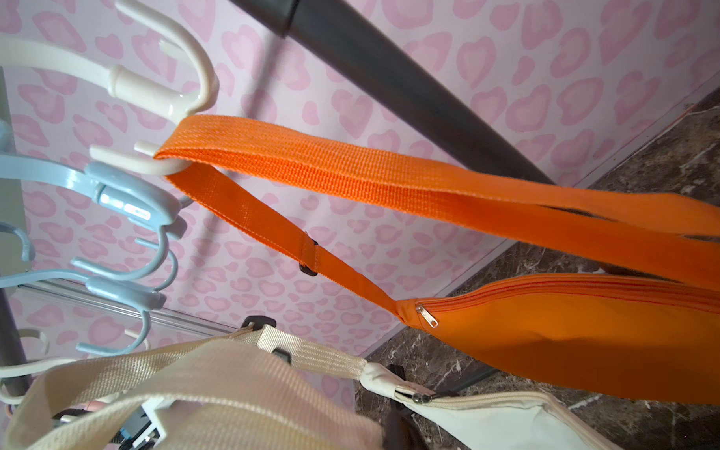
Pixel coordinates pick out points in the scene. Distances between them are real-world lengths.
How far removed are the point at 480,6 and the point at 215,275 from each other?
2.556ft

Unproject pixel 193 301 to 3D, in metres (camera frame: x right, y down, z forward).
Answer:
(-0.513, 0.219, 0.810)

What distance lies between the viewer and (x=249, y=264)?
2.236ft

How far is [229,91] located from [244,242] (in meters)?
0.326

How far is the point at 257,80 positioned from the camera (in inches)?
17.30

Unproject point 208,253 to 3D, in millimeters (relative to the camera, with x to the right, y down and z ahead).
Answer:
(-386, 69, 673)

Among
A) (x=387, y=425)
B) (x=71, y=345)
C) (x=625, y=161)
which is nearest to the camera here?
(x=387, y=425)

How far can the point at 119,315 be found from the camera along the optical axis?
738 mm

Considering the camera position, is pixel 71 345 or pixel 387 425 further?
pixel 71 345

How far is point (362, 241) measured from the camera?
2.151 feet

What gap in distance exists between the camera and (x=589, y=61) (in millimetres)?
358

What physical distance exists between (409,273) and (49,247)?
93.5 centimetres

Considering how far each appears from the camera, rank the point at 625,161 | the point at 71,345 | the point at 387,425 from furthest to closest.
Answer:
the point at 71,345 > the point at 625,161 > the point at 387,425

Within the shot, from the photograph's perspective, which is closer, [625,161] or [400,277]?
[625,161]

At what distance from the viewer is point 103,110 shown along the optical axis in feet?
1.499

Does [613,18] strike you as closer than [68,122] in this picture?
Yes

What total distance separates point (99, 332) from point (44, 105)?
0.540m

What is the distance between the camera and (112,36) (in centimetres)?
40.3

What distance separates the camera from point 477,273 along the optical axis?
62.0cm

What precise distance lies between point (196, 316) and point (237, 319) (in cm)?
14.0

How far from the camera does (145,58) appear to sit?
0.416m

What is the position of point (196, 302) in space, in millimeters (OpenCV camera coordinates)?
(-504, 222, 812)

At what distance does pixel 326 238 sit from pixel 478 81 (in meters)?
0.450
